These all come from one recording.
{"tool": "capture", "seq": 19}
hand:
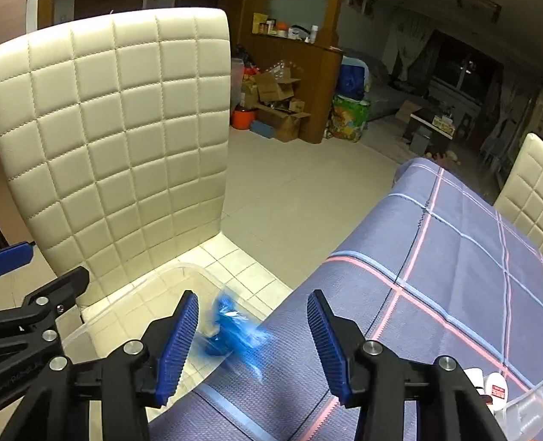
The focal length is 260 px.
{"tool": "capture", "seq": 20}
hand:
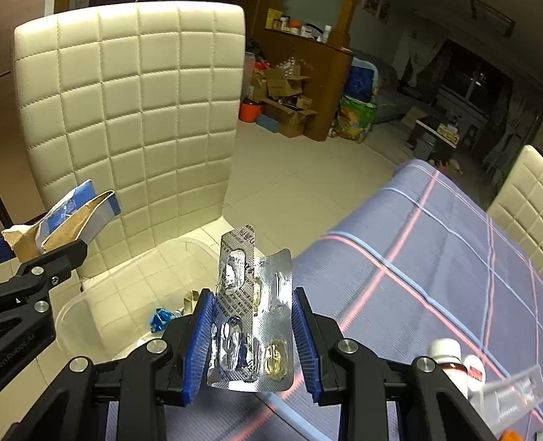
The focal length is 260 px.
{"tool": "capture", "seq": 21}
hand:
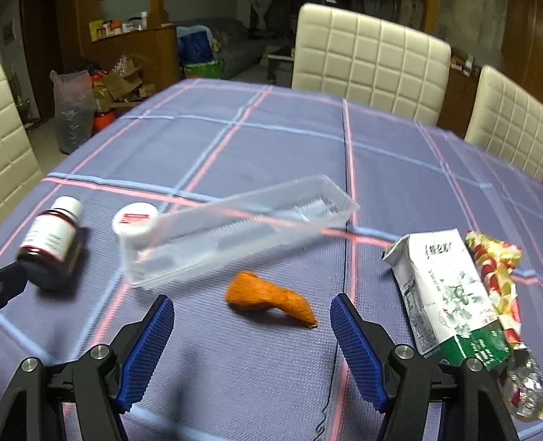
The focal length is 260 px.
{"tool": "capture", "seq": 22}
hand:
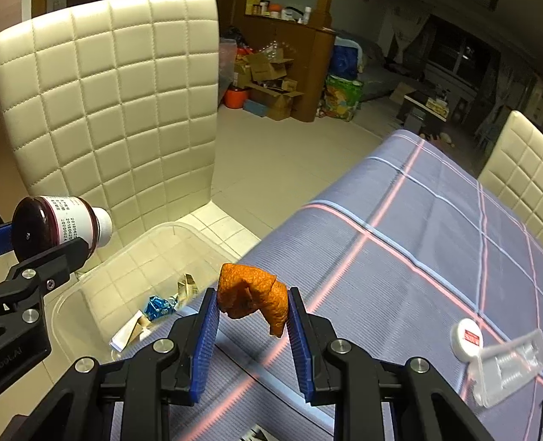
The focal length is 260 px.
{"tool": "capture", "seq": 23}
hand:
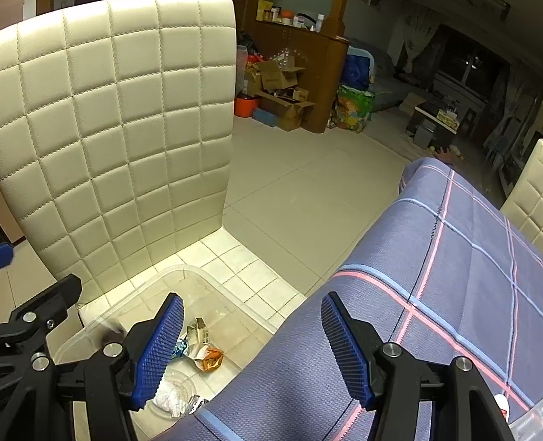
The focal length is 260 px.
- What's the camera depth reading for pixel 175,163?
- approx. 40.3 centimeters
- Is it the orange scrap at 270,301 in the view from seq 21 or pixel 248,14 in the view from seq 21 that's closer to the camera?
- the orange scrap at 270,301 in the view from seq 21
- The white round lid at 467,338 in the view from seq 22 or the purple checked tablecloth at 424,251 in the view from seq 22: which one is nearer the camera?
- the white round lid
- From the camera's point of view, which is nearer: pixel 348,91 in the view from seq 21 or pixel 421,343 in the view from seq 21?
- pixel 421,343 in the view from seq 21
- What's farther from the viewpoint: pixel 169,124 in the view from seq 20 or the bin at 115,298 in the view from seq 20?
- pixel 169,124 in the view from seq 20
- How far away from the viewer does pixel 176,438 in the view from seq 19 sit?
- approx. 10.1 centimeters
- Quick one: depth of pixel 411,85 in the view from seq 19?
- approx. 451.9 centimeters
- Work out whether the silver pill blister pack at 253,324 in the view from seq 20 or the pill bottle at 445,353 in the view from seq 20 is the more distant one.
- the pill bottle
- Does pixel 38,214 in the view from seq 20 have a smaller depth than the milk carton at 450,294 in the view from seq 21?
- no
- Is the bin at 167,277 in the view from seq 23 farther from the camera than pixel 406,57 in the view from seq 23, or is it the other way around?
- pixel 406,57 in the view from seq 23
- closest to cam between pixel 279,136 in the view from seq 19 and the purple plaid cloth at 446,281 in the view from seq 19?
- the purple plaid cloth at 446,281 in the view from seq 19
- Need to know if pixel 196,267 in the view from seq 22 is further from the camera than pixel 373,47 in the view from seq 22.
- no
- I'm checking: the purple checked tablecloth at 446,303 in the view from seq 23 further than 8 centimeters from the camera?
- yes
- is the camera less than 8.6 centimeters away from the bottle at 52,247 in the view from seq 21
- no
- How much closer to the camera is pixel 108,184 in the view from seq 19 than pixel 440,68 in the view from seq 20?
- 363.4 centimeters
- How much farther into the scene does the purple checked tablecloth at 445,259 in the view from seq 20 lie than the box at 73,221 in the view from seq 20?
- approx. 14.5 centimeters
